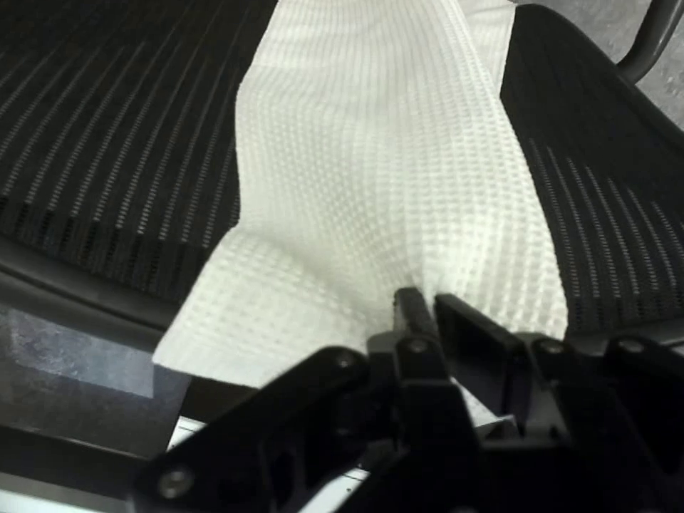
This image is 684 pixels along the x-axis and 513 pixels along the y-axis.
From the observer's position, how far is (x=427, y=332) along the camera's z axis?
138mm

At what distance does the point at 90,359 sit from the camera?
1.311 meters

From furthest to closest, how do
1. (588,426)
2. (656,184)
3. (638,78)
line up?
(638,78) > (656,184) > (588,426)

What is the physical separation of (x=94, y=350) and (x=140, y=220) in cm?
119.4

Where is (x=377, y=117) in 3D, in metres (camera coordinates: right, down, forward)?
(0.015, -0.060, 0.228)

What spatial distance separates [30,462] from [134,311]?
142.8 cm

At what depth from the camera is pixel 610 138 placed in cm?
35.6

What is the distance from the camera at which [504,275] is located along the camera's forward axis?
0.175m

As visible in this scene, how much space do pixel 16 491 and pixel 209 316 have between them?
1.435 meters

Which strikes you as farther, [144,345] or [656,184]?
[656,184]

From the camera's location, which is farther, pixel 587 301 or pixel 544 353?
pixel 587 301

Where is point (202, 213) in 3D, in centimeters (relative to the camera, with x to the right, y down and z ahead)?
(-7.2, -2.2, 26.8)

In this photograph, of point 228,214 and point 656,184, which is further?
point 656,184

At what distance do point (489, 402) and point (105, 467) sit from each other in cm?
152.4

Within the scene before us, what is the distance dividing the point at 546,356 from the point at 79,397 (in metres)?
1.491

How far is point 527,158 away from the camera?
33.9 cm

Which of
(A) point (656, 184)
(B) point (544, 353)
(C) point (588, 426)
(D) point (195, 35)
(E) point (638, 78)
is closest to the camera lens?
(C) point (588, 426)

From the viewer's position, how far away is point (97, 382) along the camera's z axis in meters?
1.346

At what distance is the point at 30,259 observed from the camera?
210 millimetres

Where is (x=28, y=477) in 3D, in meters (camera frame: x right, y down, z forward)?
(-0.786, 0.554, 1.296)

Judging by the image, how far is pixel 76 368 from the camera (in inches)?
52.03

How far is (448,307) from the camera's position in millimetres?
160

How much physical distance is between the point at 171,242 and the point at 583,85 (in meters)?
0.323
